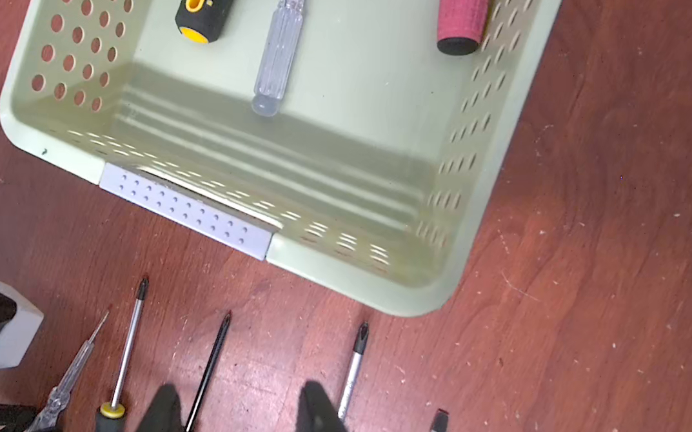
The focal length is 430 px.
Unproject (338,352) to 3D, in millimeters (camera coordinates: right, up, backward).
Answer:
(-7, -68, -251)

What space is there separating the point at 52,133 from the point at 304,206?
0.440 ft

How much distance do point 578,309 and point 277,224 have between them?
153mm

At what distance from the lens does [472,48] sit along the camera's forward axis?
230mm

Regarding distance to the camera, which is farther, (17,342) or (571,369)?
(571,369)

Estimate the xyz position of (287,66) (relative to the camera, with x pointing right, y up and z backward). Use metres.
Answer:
(-0.035, 0.081, -0.243)

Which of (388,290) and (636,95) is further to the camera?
(636,95)

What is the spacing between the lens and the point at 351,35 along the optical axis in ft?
0.796

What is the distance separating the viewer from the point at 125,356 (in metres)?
0.254

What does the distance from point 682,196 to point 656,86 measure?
0.164 ft

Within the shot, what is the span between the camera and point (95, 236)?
10.09 inches

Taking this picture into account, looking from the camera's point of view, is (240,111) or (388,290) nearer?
(388,290)

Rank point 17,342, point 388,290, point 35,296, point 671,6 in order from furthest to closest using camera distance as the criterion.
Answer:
point 35,296 → point 671,6 → point 17,342 → point 388,290

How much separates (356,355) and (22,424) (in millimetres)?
214

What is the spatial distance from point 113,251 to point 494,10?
0.818 feet

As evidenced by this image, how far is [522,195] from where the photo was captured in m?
0.244

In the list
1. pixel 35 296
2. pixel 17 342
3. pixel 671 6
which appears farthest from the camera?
pixel 35 296

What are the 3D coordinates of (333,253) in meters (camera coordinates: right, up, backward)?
(-0.007, -0.013, -0.175)

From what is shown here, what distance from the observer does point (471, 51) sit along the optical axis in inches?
9.18

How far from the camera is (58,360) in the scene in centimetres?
26.0

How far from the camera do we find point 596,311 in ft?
0.805

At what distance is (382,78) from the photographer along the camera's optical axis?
0.798 feet

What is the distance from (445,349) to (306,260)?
115 millimetres
